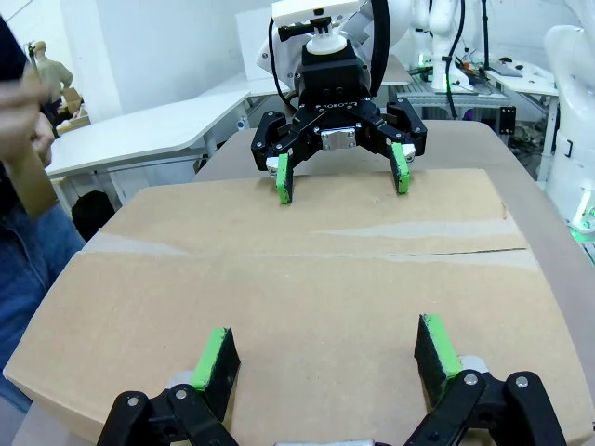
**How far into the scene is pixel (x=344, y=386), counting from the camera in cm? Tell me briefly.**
Pixel (x=344, y=386) has a depth from the camera of 13.4 cm.

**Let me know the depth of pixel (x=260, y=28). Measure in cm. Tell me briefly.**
Looking through the camera, pixel (x=260, y=28) is about 171.8 cm away.

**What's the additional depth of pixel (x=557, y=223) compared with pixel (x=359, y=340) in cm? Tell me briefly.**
The front-to-back separation from pixel (x=359, y=340) back to pixel (x=557, y=223) is 20.0 cm.

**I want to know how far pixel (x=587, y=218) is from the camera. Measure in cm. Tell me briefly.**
The z-distance from the camera to pixel (x=587, y=218) is 48.8 cm.

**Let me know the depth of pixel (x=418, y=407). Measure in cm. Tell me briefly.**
Seen from the camera, pixel (x=418, y=407) lies at a depth of 11.9 cm.

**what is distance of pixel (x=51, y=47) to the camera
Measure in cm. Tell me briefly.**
The camera is separated from pixel (x=51, y=47) by 264.8 cm.

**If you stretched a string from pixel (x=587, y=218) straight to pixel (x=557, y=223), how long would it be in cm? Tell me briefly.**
The direct distance between pixel (x=587, y=218) and pixel (x=557, y=223) works out to 26.5 cm.

